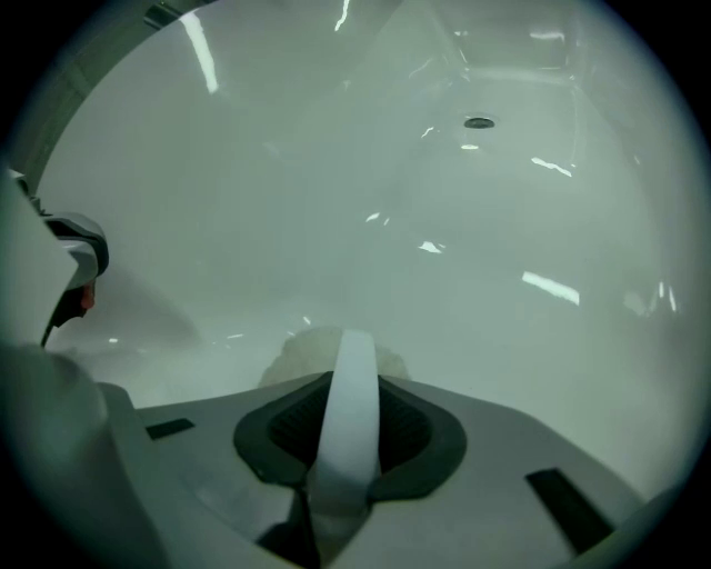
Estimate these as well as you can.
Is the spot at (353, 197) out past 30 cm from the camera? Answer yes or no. no
